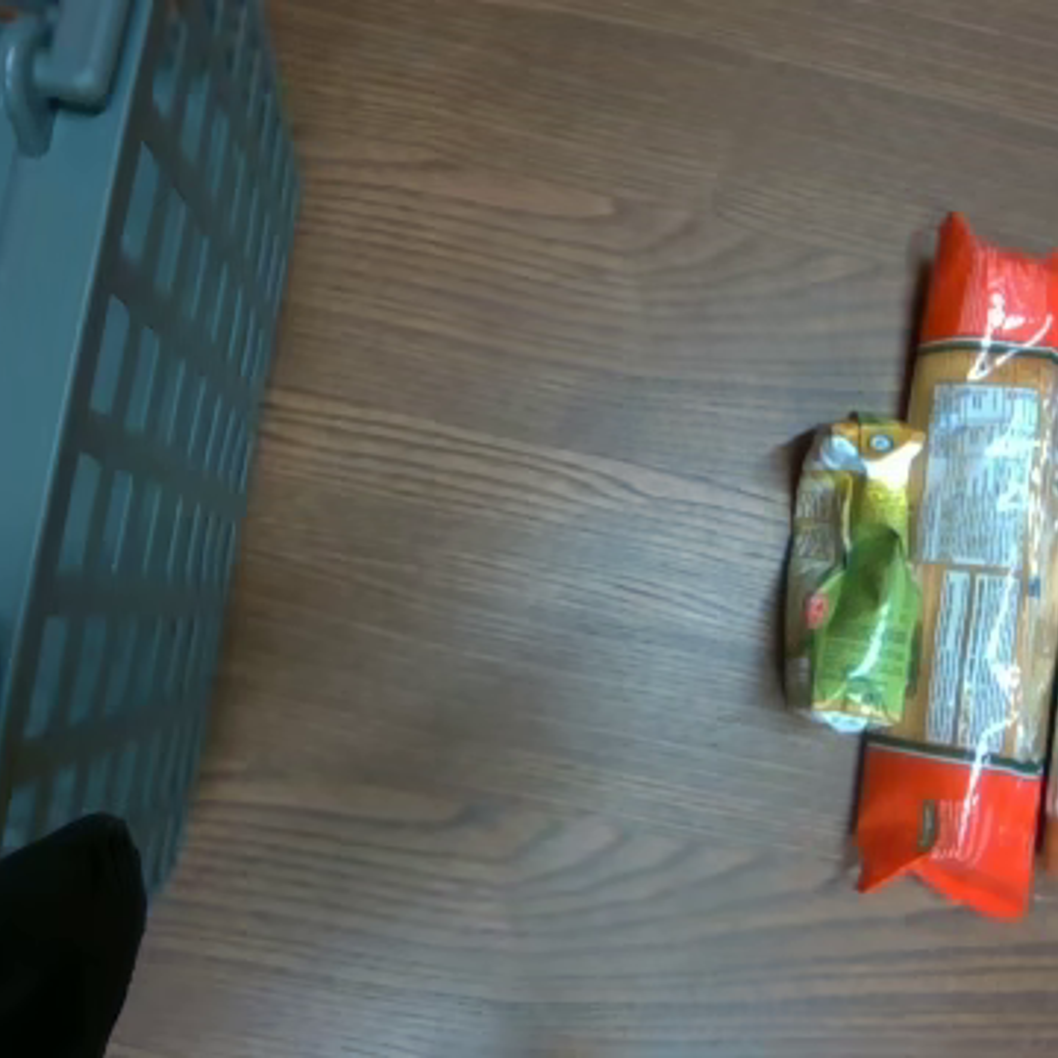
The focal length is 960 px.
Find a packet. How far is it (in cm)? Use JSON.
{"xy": [853, 601], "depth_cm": 39.1}
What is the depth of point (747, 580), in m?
0.443
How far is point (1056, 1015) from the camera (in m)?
0.439
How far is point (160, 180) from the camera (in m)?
0.216
